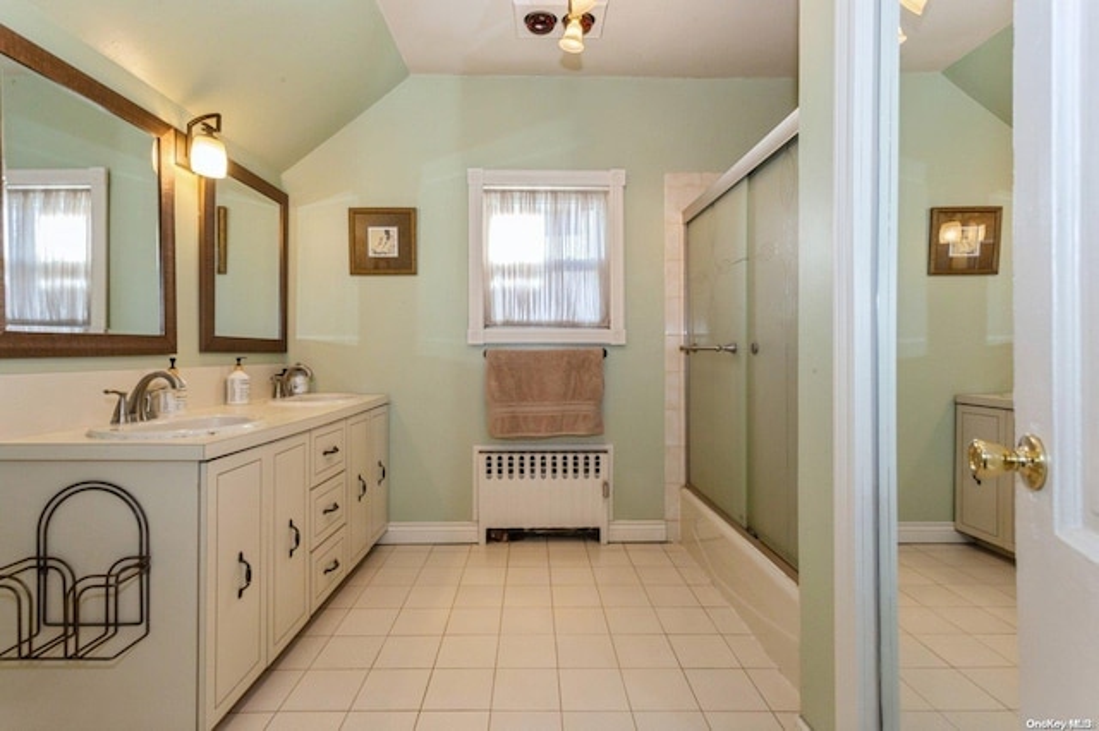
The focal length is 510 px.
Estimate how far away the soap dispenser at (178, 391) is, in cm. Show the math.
Endpoints: (172, 355), (182, 410)
Actual size ≈ 19.0 cm
Apparent size = √((182 − 172)² + (410 − 355)²) = 56 px
Depth = focal length × actual size / apparent size = 510 × 19.0 / 56 = 173.0 cm
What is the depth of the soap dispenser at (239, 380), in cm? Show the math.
Endpoints: (238, 356), (238, 405)
Actual size ≈ 20.0 cm
Apparent size = 405 − 356 = 49 px
Depth = focal length × actual size / apparent size = 510 × 20.0 / 49 = 208.2 cm
